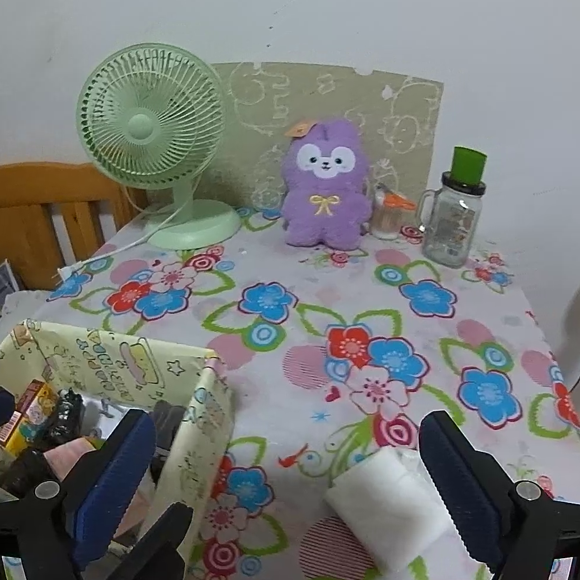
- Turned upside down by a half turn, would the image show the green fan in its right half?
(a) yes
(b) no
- (a) yes
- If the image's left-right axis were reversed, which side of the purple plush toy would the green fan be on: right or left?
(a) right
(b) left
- (a) right
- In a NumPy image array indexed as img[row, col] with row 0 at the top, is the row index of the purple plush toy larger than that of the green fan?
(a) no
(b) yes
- (b) yes
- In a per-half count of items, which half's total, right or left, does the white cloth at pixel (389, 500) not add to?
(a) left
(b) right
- (a) left
